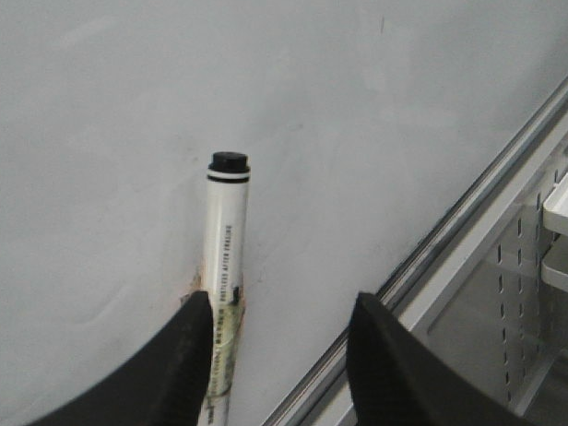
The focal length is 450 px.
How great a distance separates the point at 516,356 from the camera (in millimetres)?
555

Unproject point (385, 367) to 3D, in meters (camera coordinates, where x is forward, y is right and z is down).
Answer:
(0.086, 0.019, 0.029)

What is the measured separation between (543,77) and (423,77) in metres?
0.176

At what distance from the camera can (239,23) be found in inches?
6.77

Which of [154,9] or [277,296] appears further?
[277,296]

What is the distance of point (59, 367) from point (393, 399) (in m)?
0.128

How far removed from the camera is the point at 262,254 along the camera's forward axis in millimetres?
212

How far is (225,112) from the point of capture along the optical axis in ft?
0.584

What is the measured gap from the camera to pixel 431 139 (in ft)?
0.923

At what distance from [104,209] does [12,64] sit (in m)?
0.052

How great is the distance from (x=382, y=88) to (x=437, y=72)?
52 millimetres

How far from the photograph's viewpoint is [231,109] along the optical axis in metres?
0.180

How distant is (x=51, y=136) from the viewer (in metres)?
0.140

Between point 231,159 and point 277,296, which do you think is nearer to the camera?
point 231,159

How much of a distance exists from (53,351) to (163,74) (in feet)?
0.338

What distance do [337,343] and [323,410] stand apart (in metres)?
0.051

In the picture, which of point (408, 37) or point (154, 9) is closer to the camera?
point (154, 9)

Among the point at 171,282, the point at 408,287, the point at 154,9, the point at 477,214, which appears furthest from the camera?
the point at 477,214

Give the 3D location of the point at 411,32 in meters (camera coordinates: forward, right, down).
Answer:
(0.241, 0.068, -0.096)

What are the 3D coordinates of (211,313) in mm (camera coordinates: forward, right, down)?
(104, -16, 23)

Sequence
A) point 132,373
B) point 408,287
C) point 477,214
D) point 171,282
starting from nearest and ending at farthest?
point 132,373 → point 171,282 → point 408,287 → point 477,214

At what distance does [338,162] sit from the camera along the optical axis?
0.754 ft

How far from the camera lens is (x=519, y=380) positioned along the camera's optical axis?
0.592 meters
